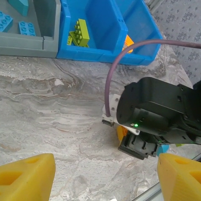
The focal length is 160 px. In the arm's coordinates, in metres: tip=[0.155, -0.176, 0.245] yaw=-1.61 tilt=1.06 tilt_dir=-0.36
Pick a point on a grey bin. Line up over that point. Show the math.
Grey bin: at (13, 41)
Where the gripper would land: (35, 184)
Gap right in the picture ≈ -0.097 m
Gap up in the picture ≈ 0.230 m
Picture right, in the arm's axes = (cos(yaw), sin(yaw)) = (cos(-1.61), sin(-1.61)) = (-0.039, -0.999)
Picture up, in the arm's axes = (-sin(yaw), cos(yaw)) = (0.999, -0.039)
Move = gap right * picture right + gap up * picture up = -0.097 * (-0.039, -0.999) + 0.230 * (0.999, -0.039) = (0.234, 0.088) m
Goal = tip + move = (0.155, -0.176) + (0.234, 0.088) = (0.389, -0.088) m
Distance to move = sqrt(0.234^2 + 0.088^2) = 0.250 m
Lined up before the move (within 0.02 m)? 0.250 >= 0.02, so no
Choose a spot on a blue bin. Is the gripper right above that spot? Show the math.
Blue bin: at (106, 50)
Where the gripper would land: (35, 184)
Gap right in the picture ≈ 0.100 m
Gap up in the picture ≈ 0.309 m
Picture right, in the arm's axes = (cos(yaw), sin(yaw)) = (cos(-1.61), sin(-1.61)) = (-0.039, -0.999)
Picture up, in the arm's axes = (-sin(yaw), cos(yaw)) = (0.999, -0.039)
Move = gap right * picture right + gap up * picture up = 0.100 * (-0.039, -0.999) + 0.309 * (0.999, -0.039) = (0.305, -0.112) m
Goal = tip + move = (0.155, -0.176) + (0.305, -0.112) = (0.460, -0.288) m
Distance to move = sqrt(0.305^2 + (-0.112)^2) = 0.325 m
Lined up (within 0.02 m)? 0.325 >= 0.02, so no
